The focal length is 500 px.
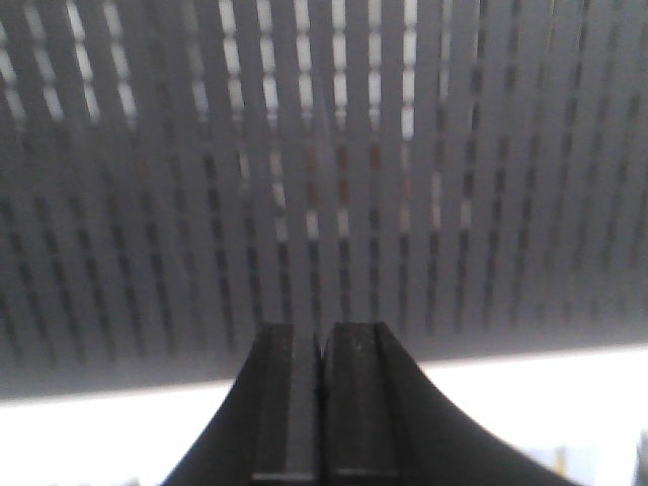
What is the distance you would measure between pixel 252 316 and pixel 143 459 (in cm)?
9.7

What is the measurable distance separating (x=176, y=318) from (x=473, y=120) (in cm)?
18.4

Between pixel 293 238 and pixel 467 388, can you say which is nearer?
pixel 293 238

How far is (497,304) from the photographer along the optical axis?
0.28m

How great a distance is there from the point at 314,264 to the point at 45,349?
0.15 metres

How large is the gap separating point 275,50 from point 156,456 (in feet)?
0.72

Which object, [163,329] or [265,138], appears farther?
[163,329]

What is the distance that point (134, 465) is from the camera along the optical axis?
271 mm

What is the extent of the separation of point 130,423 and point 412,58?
0.809 feet

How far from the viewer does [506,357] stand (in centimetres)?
29.2

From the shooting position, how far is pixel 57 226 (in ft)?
0.81

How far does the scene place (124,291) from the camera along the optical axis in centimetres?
26.2

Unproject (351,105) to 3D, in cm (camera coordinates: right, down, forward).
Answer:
(1.4, -5.8, 23.8)

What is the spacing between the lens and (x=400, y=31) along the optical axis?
229 millimetres

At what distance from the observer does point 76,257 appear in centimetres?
25.4

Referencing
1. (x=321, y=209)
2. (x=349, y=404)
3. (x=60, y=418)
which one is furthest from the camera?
(x=60, y=418)

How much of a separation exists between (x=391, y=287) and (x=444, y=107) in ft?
0.32

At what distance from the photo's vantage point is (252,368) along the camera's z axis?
0.09m

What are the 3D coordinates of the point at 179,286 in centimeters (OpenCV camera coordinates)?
(-7.5, 3.1, 26.3)

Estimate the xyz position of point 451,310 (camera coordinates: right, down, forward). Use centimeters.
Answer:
(7.1, 4.6, 28.0)

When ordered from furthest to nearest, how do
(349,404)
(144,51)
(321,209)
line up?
(321,209) > (144,51) > (349,404)

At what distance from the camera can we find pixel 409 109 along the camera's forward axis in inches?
9.49

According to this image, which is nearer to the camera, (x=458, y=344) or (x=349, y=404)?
(x=349, y=404)
